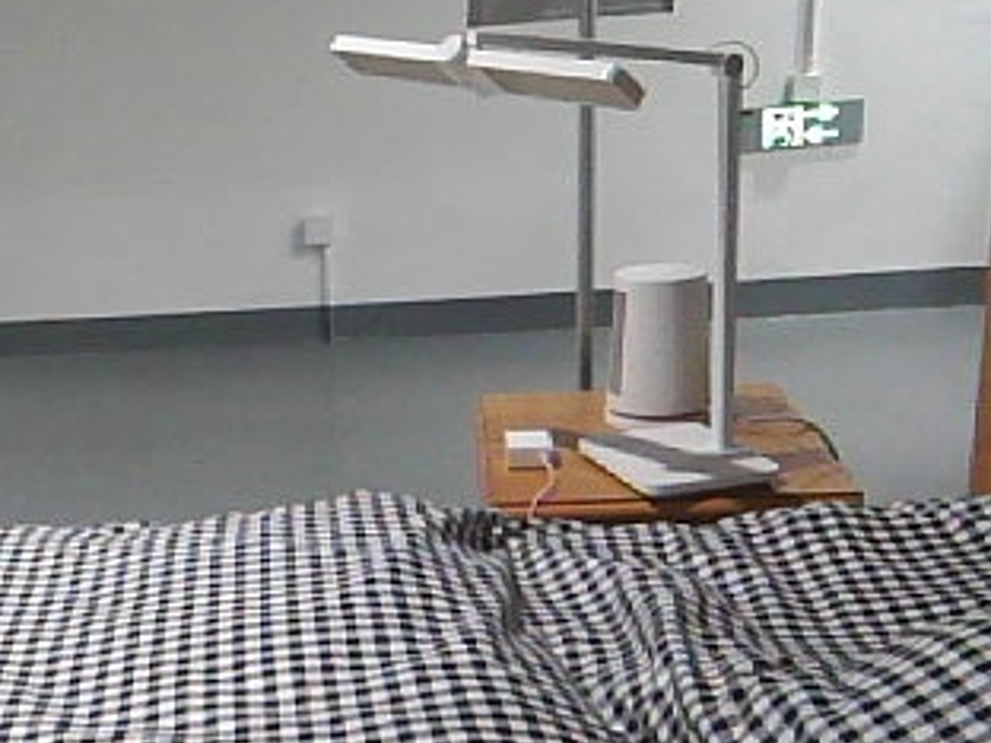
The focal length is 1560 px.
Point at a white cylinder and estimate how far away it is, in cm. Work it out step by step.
Pixel: (655, 300)
Edges: (656, 416), (663, 263)
Size in the image = √((663 - 656)² + (416 - 263)²) = 153 px
Actual size ≈ 18.4 cm
Distance from the camera = focal length · actual size / size in the image = 1560 · 18.4 / 153 = 187.6 cm
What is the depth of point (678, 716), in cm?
107.1
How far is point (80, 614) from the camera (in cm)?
127.8
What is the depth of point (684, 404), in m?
1.93
